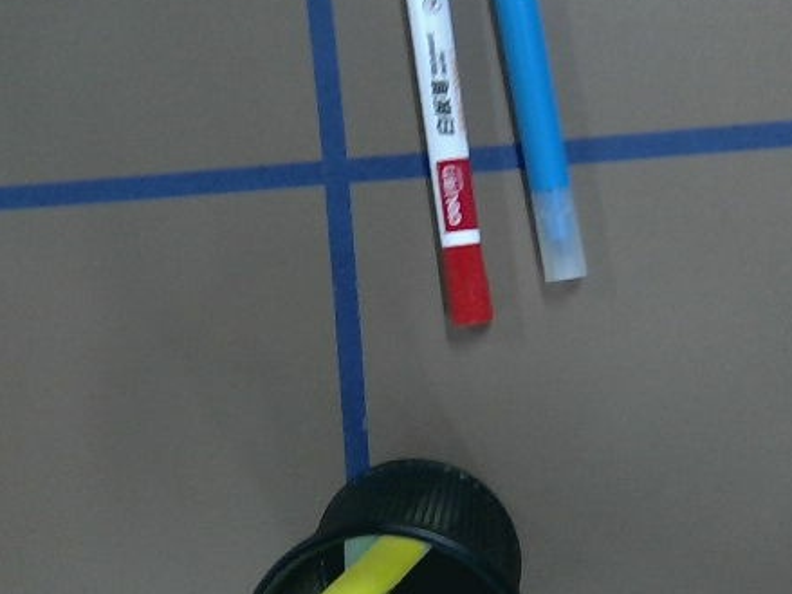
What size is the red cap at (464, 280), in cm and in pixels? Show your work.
Physical size ≈ 3.0 cm
Edges: (458, 245), (473, 324)
Size in pixels = sqrt((473 - 458)^2 + (324 - 245)^2) = 80 px
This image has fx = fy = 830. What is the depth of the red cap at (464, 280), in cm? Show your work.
Depth = focal length * physical size / size in pixels = 830 * 3.0 / 80 = 31.1 cm
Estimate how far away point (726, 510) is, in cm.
32.1
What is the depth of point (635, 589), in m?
0.326
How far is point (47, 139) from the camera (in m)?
0.345
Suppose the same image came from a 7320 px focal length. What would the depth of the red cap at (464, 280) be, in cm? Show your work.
Depth = focal length * physical size / size in pixels = 7320 * 3.0 / 80 = 274.5 cm
